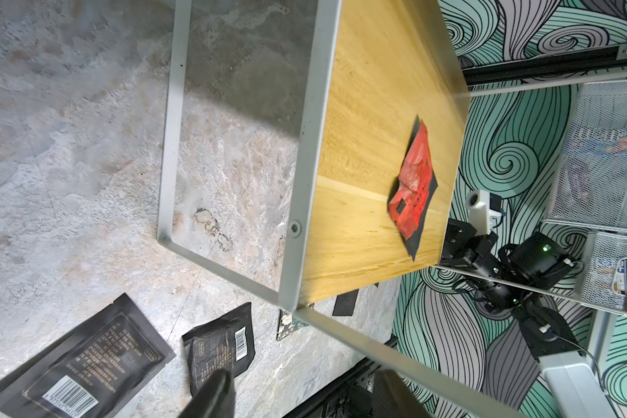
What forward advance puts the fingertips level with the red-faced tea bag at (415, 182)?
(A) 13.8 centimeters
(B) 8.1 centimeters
A
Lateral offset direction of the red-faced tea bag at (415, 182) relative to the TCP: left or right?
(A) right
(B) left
A
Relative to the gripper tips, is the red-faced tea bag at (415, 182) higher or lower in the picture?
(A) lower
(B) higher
B
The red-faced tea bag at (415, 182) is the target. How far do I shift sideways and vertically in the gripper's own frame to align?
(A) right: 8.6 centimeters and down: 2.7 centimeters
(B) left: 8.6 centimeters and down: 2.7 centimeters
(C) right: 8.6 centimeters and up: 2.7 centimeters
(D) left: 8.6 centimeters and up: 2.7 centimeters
C
